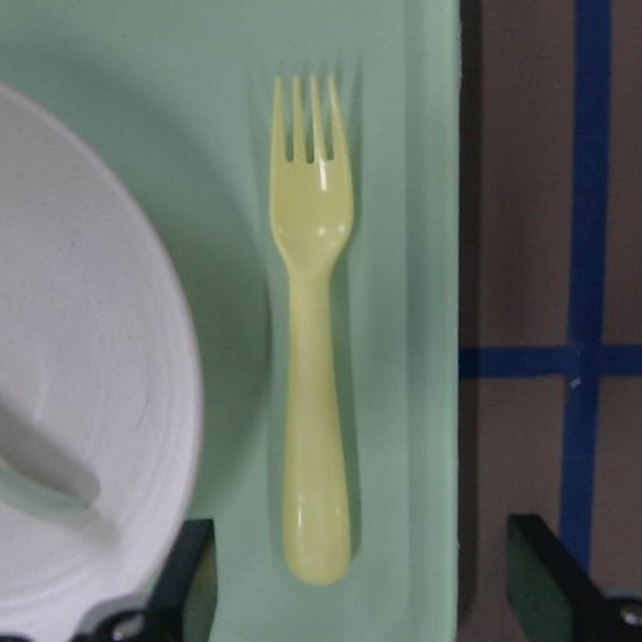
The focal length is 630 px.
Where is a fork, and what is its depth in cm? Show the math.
Pixel: (311, 186)
Opposite edges: (311, 77), (311, 582)
Apparent span = 582 - 77 = 505 px
True span: about 16.4 cm
Distance from the camera = focal length * true span / apparent span = 630 * 16.4 / 505 = 20.5 cm
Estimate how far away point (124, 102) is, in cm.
20.9
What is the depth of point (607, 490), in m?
0.21
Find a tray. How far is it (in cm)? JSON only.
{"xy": [160, 75], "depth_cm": 20.6}
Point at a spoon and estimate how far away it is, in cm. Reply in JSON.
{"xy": [7, 484], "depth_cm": 22.4}
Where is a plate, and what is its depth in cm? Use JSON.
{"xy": [29, 295], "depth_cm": 21.7}
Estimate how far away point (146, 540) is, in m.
0.20
